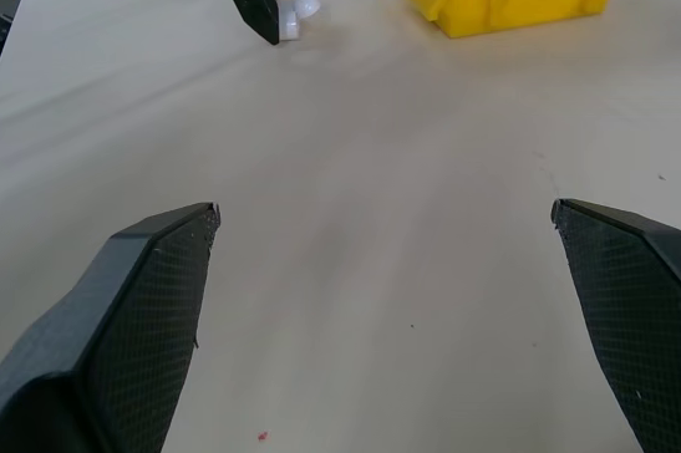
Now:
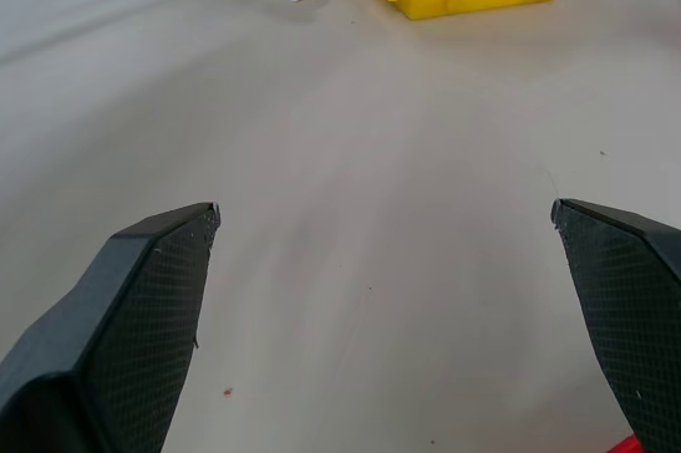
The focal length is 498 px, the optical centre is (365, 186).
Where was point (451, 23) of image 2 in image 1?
[493, 40]
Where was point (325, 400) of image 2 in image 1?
[361, 449]
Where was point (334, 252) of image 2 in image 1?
[371, 285]
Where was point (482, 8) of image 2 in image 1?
[525, 24]
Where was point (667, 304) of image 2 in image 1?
on the gripper
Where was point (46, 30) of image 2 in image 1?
[93, 57]
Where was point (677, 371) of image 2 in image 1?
on the gripper
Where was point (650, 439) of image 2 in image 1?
on the gripper
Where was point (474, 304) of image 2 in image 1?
[522, 345]
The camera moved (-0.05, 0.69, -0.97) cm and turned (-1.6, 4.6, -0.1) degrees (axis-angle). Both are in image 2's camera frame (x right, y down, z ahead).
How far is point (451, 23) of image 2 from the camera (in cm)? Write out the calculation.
In image 1: (493, 40)
Lens distortion: small
Without the rotation = (493, 40) rotated by (1.6, -4.6, 0.1) degrees = (452, 28)
Disparity in y = 28 - 23 = 5 px, too small to triangulate
Depth by eye ≈ 40.2 cm
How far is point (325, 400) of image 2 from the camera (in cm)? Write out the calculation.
In image 1: (361, 449)
Lens distortion: small
Without the rotation = (361, 449) rotated by (1.6, -4.6, 0.1) degrees = (321, 432)
Disparity in y = 432 - 400 = 32 px
Pixels from centre = 432 - 186 = 246 px
Depth = (focal length · move down - pixels from centre · move ahead) / disparity = (498 · 0.69 - 246 · (-0.97)) / 32 = (343.62 - (-238.62)) / 32 = 582.24 / 32 = 18.2 cm
